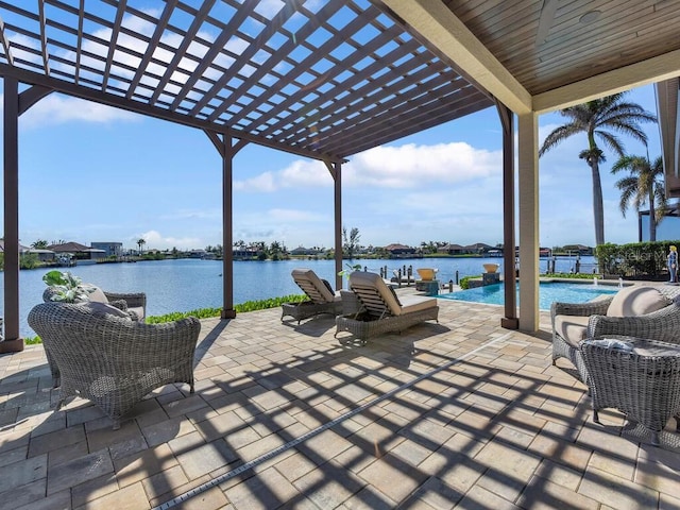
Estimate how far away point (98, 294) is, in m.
3.576
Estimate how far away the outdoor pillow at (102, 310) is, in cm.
252.7
